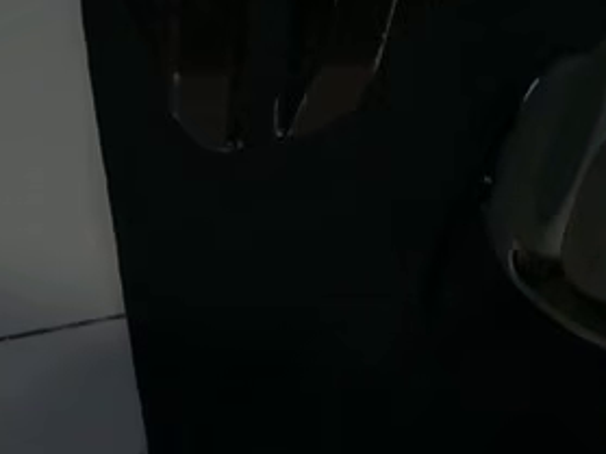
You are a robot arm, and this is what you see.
**I'd like the distance from the camera to the spot at x=153, y=285.**
58.6 centimeters.

**Let me know the depth of the spot at x=51, y=207.**
59.9 centimeters.

**Find the distance between the spot at x=79, y=131 and the camera.**
60.6 centimeters.

**Camera distance of the spot at x=433, y=322?**
57.1 centimeters.

**Tell me how far into the scene the spot at x=3, y=185 sits, measured from the camera.**
60.3 centimeters.

**How far does the spot at x=218, y=281 lie from the point of view of this shot?**
58.3 centimeters.

**Give me the depth of the spot at x=127, y=220.**
59.3 centimeters.

